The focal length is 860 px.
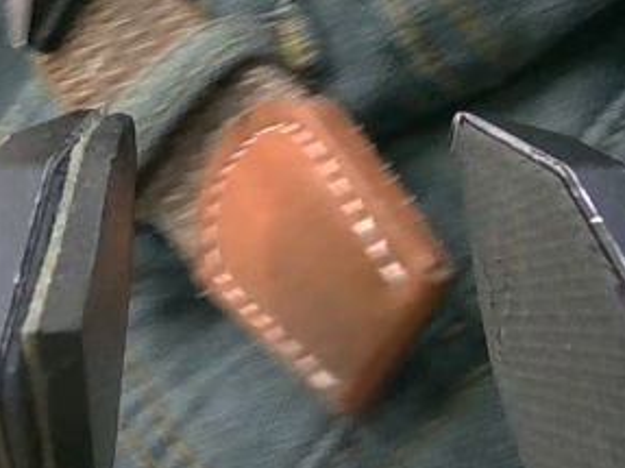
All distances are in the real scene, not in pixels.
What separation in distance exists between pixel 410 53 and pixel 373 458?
0.062 metres

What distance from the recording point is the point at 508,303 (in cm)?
10.8

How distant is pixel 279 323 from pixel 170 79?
0.148ft

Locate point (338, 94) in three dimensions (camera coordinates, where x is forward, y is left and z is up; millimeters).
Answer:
(145, -4, 24)

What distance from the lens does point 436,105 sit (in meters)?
0.144

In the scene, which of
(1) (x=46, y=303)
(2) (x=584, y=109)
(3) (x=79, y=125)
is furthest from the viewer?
(2) (x=584, y=109)

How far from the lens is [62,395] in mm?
65

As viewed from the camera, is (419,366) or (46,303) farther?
(419,366)

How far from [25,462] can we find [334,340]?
0.061 m

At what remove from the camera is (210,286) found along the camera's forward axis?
0.135 meters

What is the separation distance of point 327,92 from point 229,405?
0.180ft

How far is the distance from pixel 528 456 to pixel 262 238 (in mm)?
48

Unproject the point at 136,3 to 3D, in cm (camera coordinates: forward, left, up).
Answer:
(15.5, 3.3, 4.4)

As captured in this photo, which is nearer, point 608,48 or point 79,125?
point 79,125

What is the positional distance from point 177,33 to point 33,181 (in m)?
0.079

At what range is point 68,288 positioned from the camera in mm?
66

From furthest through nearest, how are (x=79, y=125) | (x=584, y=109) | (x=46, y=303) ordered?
(x=584, y=109) → (x=79, y=125) → (x=46, y=303)

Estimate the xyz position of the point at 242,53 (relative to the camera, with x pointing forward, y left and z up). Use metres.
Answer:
(0.137, 0.011, 0.030)

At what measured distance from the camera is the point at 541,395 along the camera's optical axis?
0.094 metres

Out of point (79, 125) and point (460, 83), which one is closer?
point (79, 125)

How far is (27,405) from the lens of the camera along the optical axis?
2.49 inches

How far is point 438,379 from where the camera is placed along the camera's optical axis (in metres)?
0.123

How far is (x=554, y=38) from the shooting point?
0.131 meters
